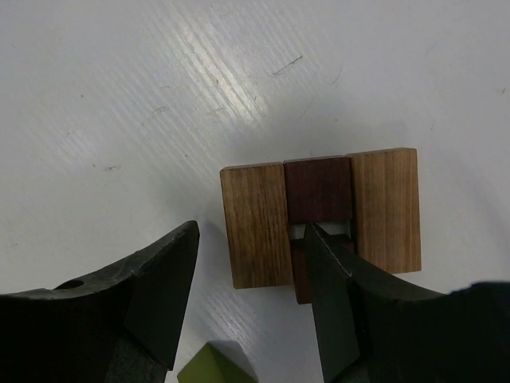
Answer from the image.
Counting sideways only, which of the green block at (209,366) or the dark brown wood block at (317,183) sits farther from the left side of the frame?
The dark brown wood block
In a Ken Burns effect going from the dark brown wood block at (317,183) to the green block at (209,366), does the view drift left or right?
Left
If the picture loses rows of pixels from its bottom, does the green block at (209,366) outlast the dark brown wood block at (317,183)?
No
